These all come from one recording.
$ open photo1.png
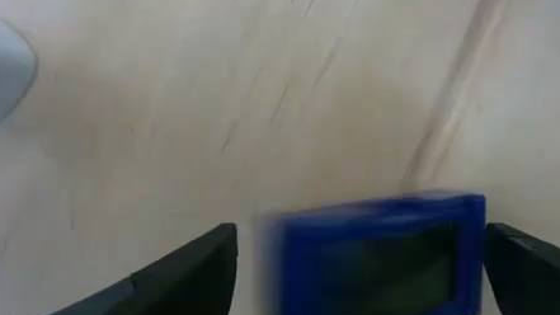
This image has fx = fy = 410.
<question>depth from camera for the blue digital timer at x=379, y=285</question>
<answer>10.4 cm</answer>
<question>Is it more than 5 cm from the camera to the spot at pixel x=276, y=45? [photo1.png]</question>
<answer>yes</answer>
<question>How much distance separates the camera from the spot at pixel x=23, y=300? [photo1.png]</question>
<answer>14.1 cm</answer>
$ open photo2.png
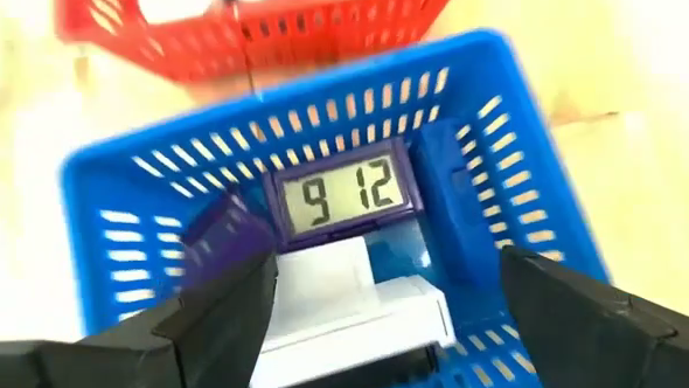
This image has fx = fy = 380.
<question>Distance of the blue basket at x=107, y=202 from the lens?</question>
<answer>12.7 cm</answer>
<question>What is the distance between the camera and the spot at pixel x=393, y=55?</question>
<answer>12.3 cm</answer>
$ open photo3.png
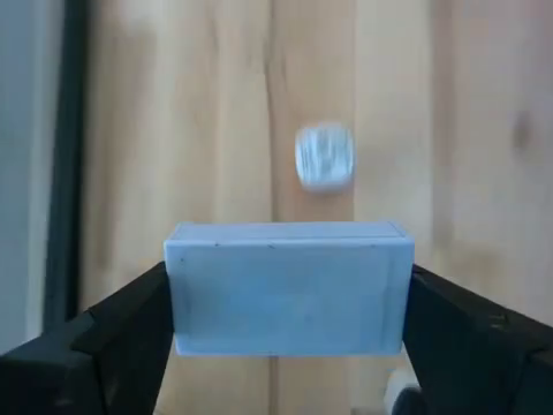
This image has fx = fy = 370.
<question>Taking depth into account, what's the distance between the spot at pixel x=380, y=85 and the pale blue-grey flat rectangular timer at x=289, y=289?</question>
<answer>18.3 cm</answer>
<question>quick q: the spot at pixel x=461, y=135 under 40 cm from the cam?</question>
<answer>yes</answer>
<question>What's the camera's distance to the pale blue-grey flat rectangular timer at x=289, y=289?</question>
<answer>9.3 cm</answer>
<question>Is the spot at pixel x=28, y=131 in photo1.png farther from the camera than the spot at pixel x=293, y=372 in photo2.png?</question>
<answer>yes</answer>
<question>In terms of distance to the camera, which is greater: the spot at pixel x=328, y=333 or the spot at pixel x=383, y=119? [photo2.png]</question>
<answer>the spot at pixel x=383, y=119</answer>
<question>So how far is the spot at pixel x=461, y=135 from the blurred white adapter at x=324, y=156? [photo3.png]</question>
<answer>8.8 cm</answer>
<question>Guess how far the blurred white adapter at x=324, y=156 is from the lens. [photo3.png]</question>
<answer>20.5 cm</answer>
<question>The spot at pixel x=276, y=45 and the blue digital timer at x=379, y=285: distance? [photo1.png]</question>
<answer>7.3 cm</answer>
